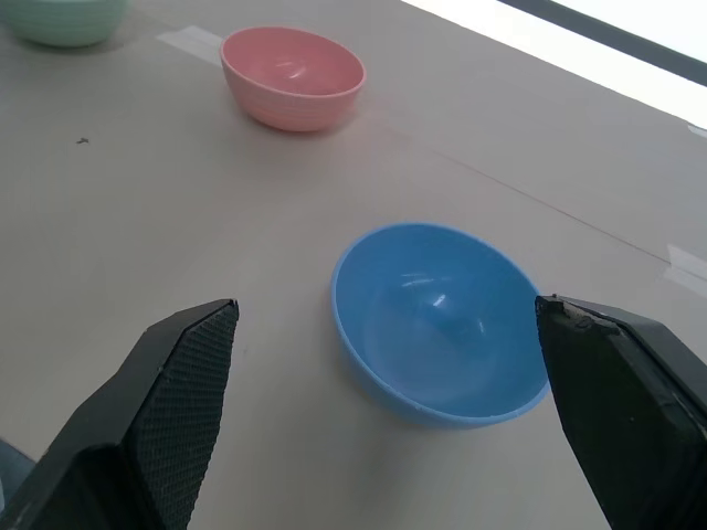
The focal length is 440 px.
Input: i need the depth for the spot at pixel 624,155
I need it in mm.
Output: 519
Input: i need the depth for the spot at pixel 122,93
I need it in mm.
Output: 385
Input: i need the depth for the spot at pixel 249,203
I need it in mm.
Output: 326
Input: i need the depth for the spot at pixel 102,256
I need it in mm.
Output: 271
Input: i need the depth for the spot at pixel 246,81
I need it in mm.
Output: 334
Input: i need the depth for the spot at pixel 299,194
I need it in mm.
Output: 344
